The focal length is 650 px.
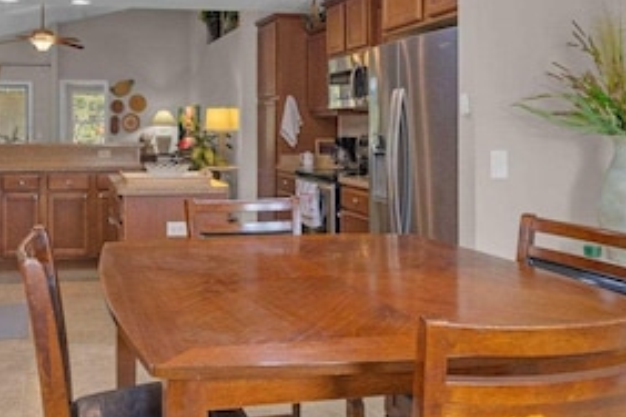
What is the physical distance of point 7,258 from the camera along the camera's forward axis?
5.09 m

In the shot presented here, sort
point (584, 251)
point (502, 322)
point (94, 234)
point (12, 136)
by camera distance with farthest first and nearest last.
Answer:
1. point (12, 136)
2. point (94, 234)
3. point (584, 251)
4. point (502, 322)

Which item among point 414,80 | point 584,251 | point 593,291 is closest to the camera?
point 593,291

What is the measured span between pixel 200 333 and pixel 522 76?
7.43 ft

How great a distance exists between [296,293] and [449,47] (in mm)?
1953

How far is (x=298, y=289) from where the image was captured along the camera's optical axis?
158cm

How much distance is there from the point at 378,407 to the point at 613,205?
4.18 feet

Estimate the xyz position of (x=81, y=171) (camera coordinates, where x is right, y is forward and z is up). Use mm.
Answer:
(-1931, 5170, 294)

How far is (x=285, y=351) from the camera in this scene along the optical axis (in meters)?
1.16

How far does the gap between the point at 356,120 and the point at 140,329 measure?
4.91m

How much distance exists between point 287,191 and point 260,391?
5.27 m

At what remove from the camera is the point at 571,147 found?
3127mm

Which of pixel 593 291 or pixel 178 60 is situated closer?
pixel 593 291

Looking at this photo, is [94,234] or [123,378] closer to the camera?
[123,378]

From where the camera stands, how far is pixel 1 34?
9.35m

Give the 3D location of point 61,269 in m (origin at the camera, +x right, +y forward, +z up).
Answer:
(-2.15, 5.37, -0.52)

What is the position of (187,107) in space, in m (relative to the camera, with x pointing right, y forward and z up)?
(-2.11, 10.56, 1.68)

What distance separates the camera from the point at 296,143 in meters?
6.48

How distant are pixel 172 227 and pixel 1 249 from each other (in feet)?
6.64

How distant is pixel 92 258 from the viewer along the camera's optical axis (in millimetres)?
5323

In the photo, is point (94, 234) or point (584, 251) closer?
point (584, 251)

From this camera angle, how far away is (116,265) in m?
1.74

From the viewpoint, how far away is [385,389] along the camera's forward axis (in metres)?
1.25
